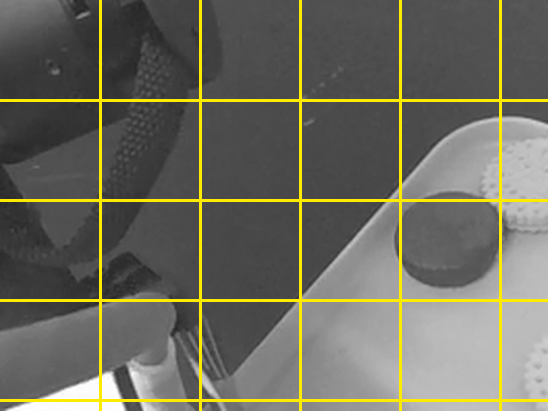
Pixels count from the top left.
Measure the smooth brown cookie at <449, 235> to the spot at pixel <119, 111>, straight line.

about 19.9 centimeters

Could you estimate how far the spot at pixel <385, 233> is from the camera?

about 40.3 centimeters

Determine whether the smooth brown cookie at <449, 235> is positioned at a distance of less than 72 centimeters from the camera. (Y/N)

Y

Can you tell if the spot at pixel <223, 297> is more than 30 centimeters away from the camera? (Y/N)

Y

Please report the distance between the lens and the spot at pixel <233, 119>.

about 50.0 centimeters

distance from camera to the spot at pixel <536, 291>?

about 35.9 centimeters

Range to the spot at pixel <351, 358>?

about 36.6 centimeters

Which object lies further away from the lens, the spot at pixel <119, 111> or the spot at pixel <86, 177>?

the spot at pixel <86, 177>

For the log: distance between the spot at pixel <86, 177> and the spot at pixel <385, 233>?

about 18.7 centimeters

